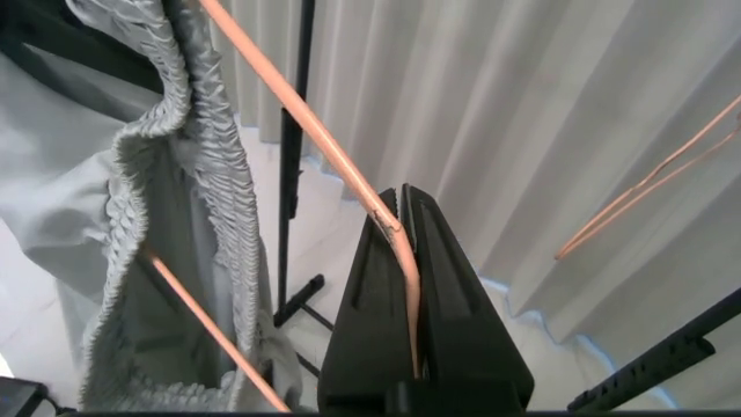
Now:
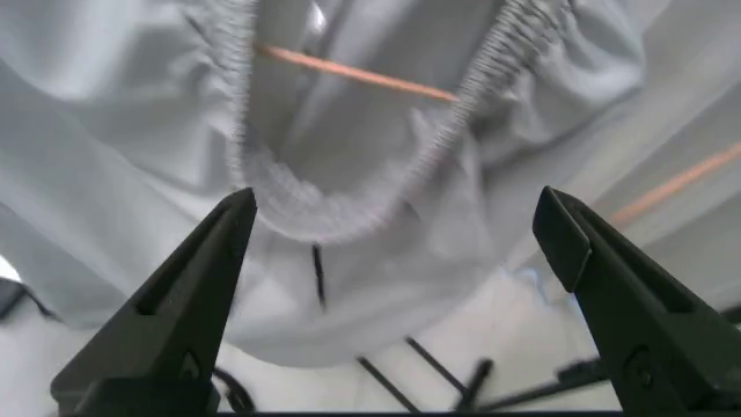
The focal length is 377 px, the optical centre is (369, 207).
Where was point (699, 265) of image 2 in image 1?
[687, 285]
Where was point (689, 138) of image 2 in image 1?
[644, 169]
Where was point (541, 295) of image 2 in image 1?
[547, 335]
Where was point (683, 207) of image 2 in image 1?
[656, 232]
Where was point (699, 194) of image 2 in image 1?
[667, 217]
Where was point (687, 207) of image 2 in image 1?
[659, 231]
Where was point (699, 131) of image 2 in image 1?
[651, 162]
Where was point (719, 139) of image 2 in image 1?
[670, 167]
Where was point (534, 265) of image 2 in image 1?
[534, 306]
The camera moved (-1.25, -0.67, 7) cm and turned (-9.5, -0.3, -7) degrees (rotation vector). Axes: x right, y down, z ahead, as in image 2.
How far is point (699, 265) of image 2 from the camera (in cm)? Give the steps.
Same point in image 1: (687, 285)
Lens distortion: small
Without the rotation = (687, 285) rotated by (9.5, 0.3, 7) degrees = (673, 259)
Disparity in x = 673 - 699 = -26 px
Pixels from centre = 673 - 369 = 304 px
Depth = (focal length * move right - pixels from centre * move ahead) / disparity = (377 * (-1.25) - 304 * 7) / (-26) = (-471.25 - 2128) / (-26) = -2599.25 / (-26) = 100.0 cm
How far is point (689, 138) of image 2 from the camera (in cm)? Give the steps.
Same point in image 1: (644, 169)
Lens distortion: small
Without the rotation = (644, 169) rotated by (9.5, 0.3, 7) degrees = (660, 140)
Disparity in x = 660 - 689 = -29 px
Pixels from centre = 660 - 369 = 291 px
Depth = (focal length * move right - pixels from centre * move ahead) / disparity = (377 * (-1.25) - 291 * 7) / (-29) = (-471.25 - 2037) / (-29) = -2508.25 / (-29) = 86.5 cm
